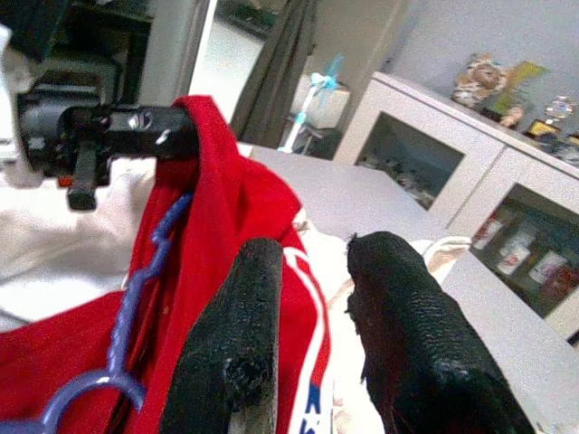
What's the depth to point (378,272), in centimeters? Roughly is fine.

Approximately 8 centimetres.

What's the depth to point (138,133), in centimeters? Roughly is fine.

Approximately 21 centimetres.

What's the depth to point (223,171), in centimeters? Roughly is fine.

Approximately 22 centimetres.

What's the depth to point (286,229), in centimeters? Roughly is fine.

Approximately 26 centimetres.

